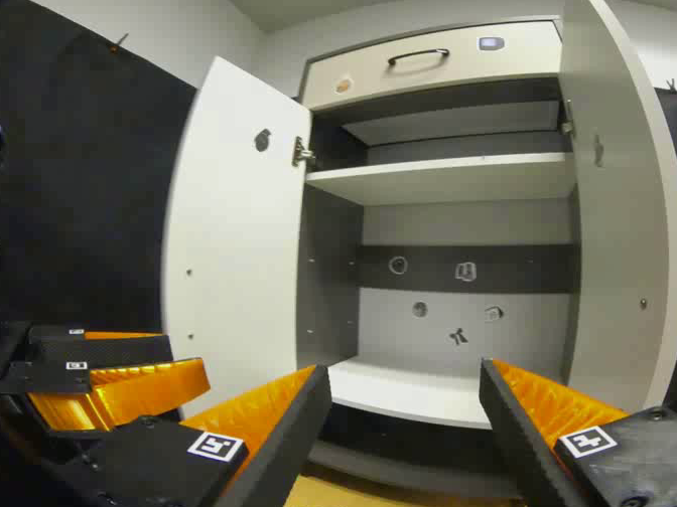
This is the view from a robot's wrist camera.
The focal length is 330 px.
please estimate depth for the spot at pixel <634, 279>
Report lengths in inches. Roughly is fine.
Approximately 7 in.
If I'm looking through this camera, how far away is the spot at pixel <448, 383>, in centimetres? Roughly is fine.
Approximately 58 cm.
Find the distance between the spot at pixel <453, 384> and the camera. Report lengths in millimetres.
Approximately 567 mm.
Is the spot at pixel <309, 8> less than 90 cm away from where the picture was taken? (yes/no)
No.
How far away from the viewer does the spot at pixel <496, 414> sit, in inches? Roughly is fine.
Approximately 4 in.
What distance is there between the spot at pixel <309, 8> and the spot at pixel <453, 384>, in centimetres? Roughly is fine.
Approximately 256 cm.
